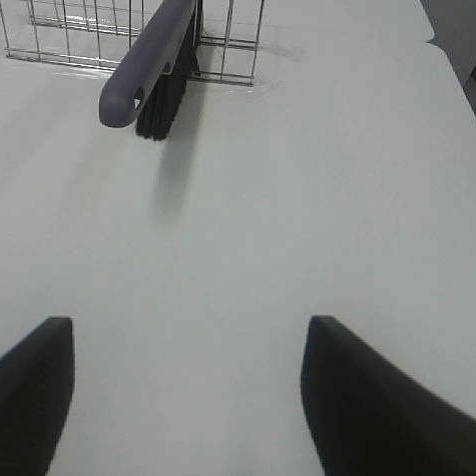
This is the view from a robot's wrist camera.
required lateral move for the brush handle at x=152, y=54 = Left
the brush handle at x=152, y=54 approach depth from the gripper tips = 31.0 centimeters
